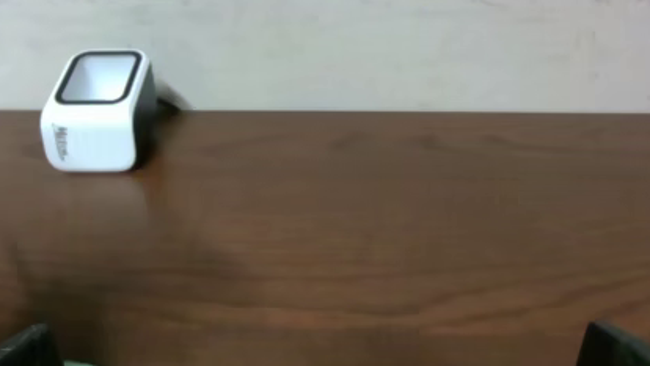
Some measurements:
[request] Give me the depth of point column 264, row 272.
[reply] 36.6 cm
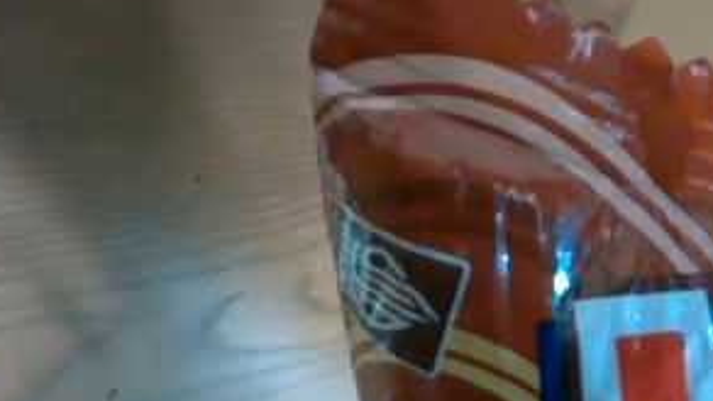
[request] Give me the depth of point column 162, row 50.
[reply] 32.0 cm
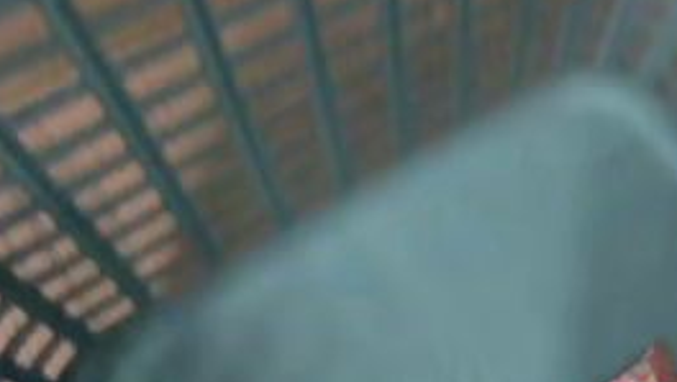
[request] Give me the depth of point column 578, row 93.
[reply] 46.7 cm
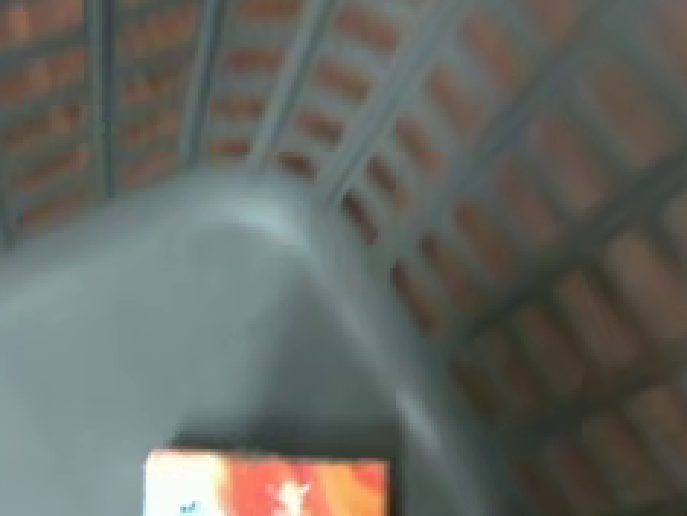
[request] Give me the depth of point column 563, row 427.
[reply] 28.2 cm
